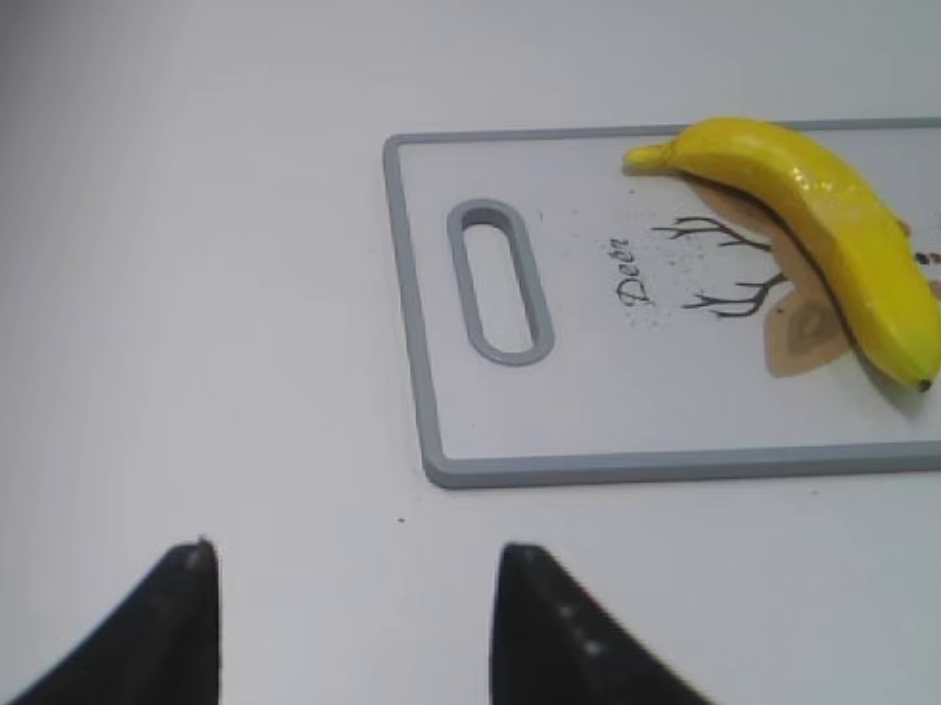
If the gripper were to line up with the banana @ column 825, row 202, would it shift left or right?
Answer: right
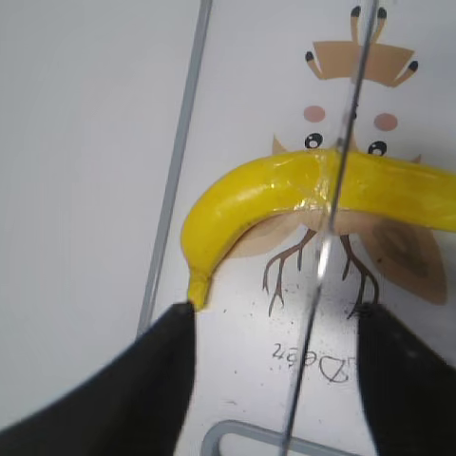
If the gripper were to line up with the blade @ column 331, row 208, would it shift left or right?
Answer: right
